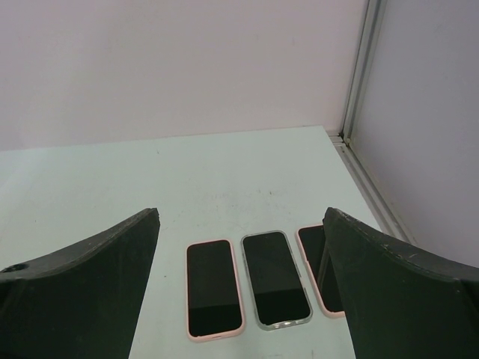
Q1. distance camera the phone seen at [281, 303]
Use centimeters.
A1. 39.3 cm

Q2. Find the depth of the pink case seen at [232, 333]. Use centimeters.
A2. 36.9 cm

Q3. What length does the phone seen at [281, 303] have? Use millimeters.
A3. 147 mm

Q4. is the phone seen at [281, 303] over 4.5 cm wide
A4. yes

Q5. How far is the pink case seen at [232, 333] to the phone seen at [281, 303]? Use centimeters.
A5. 7.6 cm

